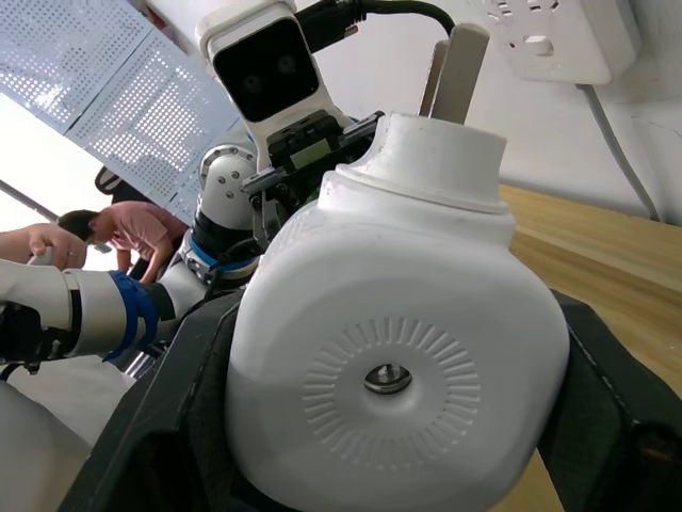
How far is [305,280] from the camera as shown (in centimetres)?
6.6

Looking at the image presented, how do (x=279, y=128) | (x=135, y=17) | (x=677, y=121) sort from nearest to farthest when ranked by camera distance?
(x=279, y=128), (x=677, y=121), (x=135, y=17)

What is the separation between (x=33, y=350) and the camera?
272 millimetres

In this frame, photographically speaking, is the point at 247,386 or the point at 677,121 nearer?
the point at 247,386

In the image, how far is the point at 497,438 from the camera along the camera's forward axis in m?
0.072

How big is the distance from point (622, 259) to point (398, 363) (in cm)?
38.6

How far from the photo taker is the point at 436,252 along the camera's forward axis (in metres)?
0.065

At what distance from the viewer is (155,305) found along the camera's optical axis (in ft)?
1.111

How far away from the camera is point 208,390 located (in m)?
0.066

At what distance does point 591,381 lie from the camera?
6.5 centimetres

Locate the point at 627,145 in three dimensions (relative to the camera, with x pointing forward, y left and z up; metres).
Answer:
(0.331, -0.230, 0.088)

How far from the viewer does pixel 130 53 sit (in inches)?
46.78

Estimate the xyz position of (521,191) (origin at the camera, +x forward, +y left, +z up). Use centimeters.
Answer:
(52.6, -22.9, 8.0)

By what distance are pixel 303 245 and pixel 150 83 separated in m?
1.392

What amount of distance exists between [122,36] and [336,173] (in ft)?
4.581

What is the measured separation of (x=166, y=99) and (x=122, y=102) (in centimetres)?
12.7

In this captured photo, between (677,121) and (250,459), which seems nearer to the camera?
(250,459)

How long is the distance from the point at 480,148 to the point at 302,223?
33 millimetres

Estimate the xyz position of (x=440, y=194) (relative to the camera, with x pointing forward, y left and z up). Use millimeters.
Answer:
(67, -16, 10)

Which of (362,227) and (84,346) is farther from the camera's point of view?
(84,346)

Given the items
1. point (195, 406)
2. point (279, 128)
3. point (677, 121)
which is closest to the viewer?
point (195, 406)

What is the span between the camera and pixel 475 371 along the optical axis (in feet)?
0.228

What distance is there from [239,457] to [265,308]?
0.028 m
